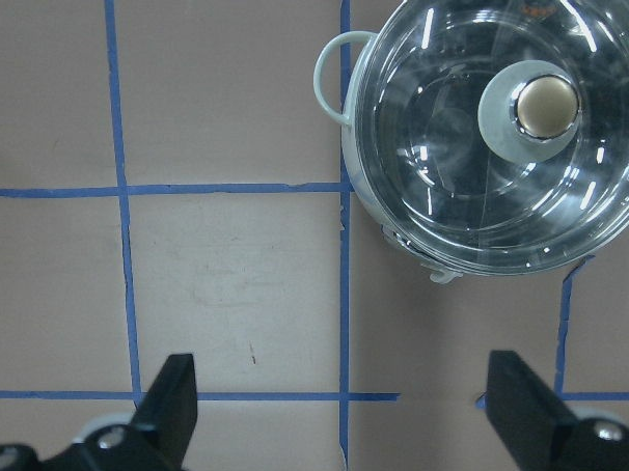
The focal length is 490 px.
1. Distance the end effector must still advance to draw level with the pot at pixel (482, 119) in cm?
20.3
2. Horizontally speaking, is the pot right of the tool tip?
Yep.
